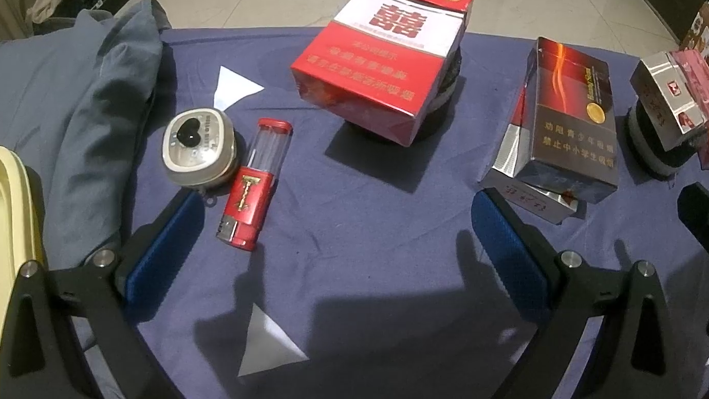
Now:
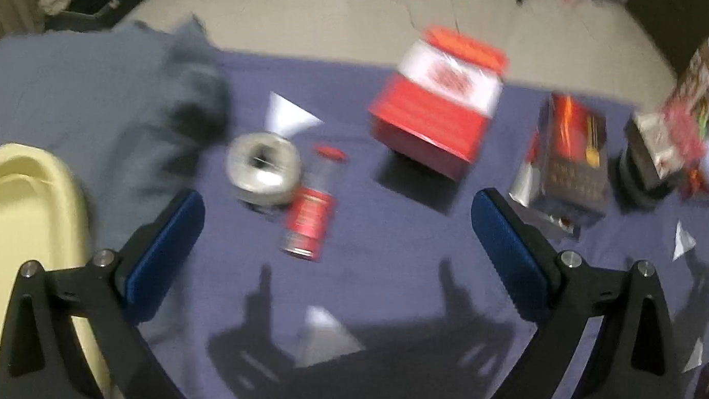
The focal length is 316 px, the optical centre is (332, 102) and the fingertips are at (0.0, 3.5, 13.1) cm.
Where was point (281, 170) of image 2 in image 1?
[212, 146]
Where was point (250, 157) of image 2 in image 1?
[182, 134]
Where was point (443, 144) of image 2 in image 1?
[384, 99]
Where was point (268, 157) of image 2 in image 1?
[200, 133]
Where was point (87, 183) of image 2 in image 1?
[40, 177]
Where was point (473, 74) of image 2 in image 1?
[429, 15]
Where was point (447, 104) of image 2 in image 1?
[394, 52]
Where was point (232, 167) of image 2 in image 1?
[167, 147]
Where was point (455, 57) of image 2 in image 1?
out of view
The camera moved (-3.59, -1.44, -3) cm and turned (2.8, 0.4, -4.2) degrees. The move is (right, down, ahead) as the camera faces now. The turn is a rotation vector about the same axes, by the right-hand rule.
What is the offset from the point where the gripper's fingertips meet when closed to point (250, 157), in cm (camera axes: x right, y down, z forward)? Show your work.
In image 1: (182, 134)
Lens distortion: too large to triangulate
Estimated depth ~ 19.1 cm
Right of the camera ~ -5.1 cm
Down from the camera ~ 3.4 cm
From the fingertips = (right, down, depth) - fingertips = (-5.1, 3.4, 19.1) - (0.0, 3.5, 13.1) = (-5.1, -0.1, 6.0) cm
Is that point where the fingertips would close? no
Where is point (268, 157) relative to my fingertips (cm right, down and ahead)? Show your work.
In image 1: (200, 133)
Lens distortion: too large to triangulate
Estimated depth ~ 19.4 cm
Right of the camera = (x - centre x) * depth / focal length = (268 - 332) * 19.4 / 316 = -3.9 cm
Down from the camera = (y - centre y) * depth / focal length = (157 - 102) * 19.4 / 316 = 3.4 cm
From the fingertips = (right, down, depth) - fingertips = (-3.9, 3.4, 19.4) - (0.0, 3.5, 13.1) = (-3.9, -0.1, 6.3) cm
Is that point where the fingertips would close? no
